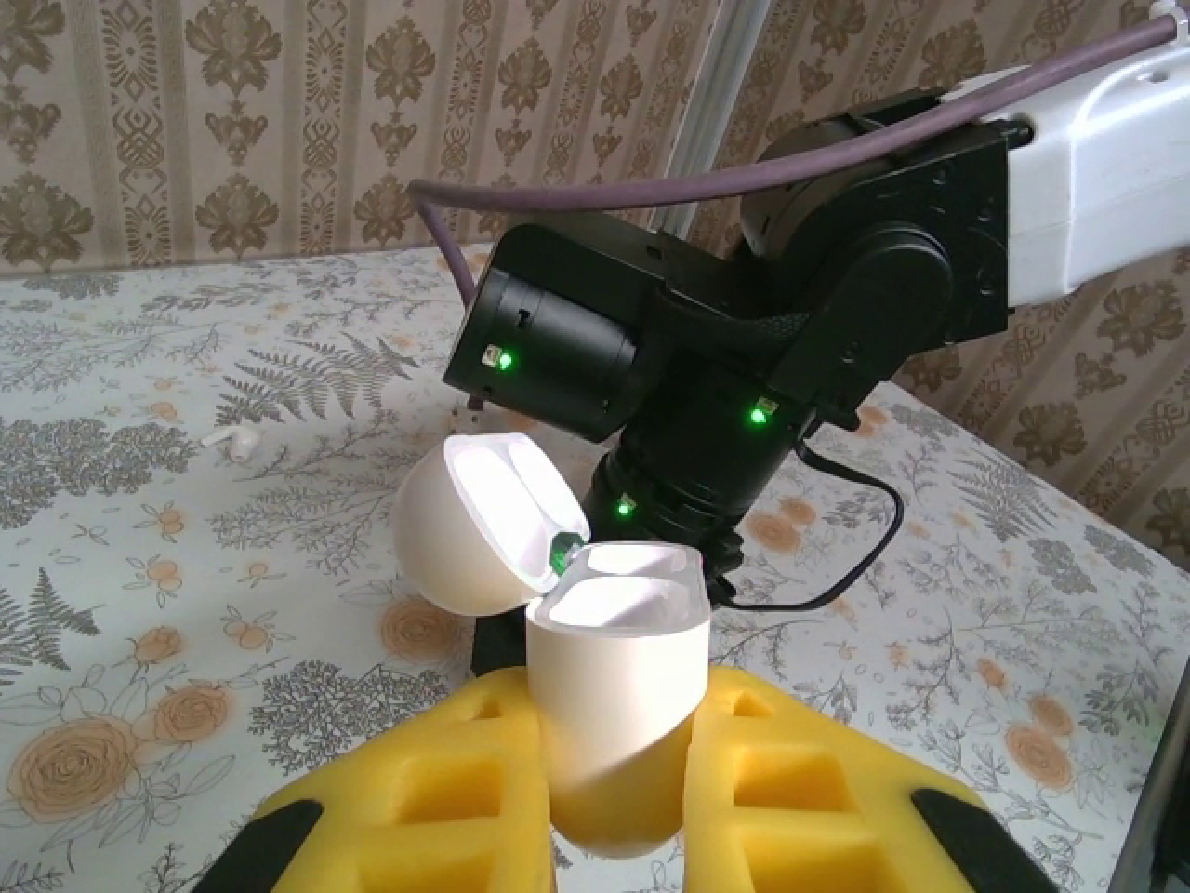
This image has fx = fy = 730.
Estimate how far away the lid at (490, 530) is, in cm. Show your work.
Real span ≈ 2.1 cm
Opposite edges: (420, 460), (549, 589)
Apparent span = √((549 − 420)² + (589 − 460)²) = 182 px
Distance from the camera = focal length × real span ÷ apparent span = 730 × 2.1 ÷ 182 = 8.4 cm
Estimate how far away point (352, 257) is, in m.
0.66
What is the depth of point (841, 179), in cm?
19.8
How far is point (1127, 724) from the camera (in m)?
0.46
